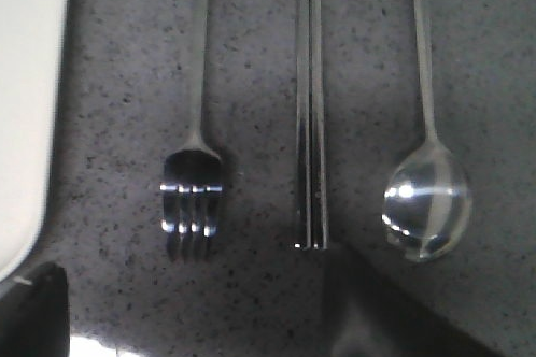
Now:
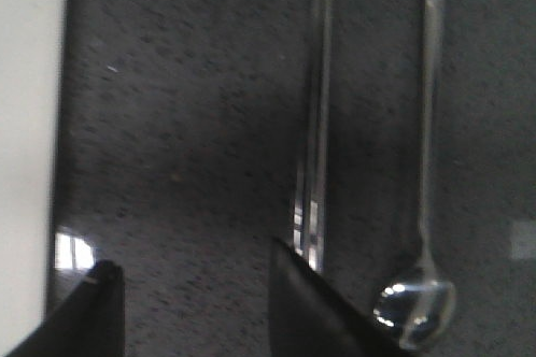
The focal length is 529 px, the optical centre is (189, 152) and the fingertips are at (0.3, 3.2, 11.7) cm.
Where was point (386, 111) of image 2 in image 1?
[380, 11]
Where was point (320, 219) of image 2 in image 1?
[319, 105]
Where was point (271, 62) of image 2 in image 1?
out of view
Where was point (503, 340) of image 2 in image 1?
[534, 250]
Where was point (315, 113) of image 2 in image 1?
[308, 7]
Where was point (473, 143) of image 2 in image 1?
[471, 42]
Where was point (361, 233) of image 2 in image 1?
[364, 127]
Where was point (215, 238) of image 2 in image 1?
[217, 125]
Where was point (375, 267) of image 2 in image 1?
[382, 162]
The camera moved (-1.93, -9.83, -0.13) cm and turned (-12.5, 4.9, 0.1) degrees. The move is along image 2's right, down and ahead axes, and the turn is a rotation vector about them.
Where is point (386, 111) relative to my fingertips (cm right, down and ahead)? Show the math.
Same point in image 1: (380, 11)
Lens distortion: small
With the camera's turn undone = (380, 11) rotated by (12.5, -4.9, -0.1) degrees = (344, -117)
Disparity in y = -117 - 111 = -228 px
Pixels from centre = -117 - 152 = -269 px
Depth = (focal length * move down - pixels from centre * move ahead) / disparity = (529 * (-9.83) - (-269) * (-0.13)) / (-228) = (-5200.07 - 34.97) / (-228) = -5235.04 / (-228) = 23.0 cm
Right of the camera = (x - centre x) * depth / focal length = (386 - 189) * 23.0 / 529 = 8.6 cm
Down from the camera = (y - centre y) * depth / focal length = (111 - 152) * 23.0 / 529 = -1.8 cm
Offset = (right, down, depth) - fingertips = (8.6, -1.8, 23.0) - (0.3, 3.2, 11.7) = (8.3, -5.0, 11.3) cm
Between the fingers? no
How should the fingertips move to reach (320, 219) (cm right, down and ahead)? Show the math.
Same point in image 1: (319, 105)
Lens distortion: small
With the camera's turn undone = (319, 105) rotated by (12.5, -4.9, -0.1) degrees = (276, -14)
Disparity in y = -14 - 219 = -233 px
Pixels from centre = -14 - 152 = -166 px
Depth = (focal length * move down - pixels from centre * move ahead) / disparity = (529 * (-9.83) - (-166) * (-0.13)) / (-233) = (-5200.07 - 21.58) / (-233) = -5221.65 / (-233) = 22.4 cm
Right of the camera = (x - centre x) * depth / focal length = (320 - 189) * 22.4 / 529 = 5.5 cm
Down from the camera = (y - centre y) * depth / focal length = (219 - 152) * 22.4 / 529 = 2.8 cm
Offset = (right, down, depth) - fingertips = (5.5, 2.8, 22.4) - (0.3, 3.2, 11.7) = (5.2, -0.4, 10.7) cm
Between the fingers? no
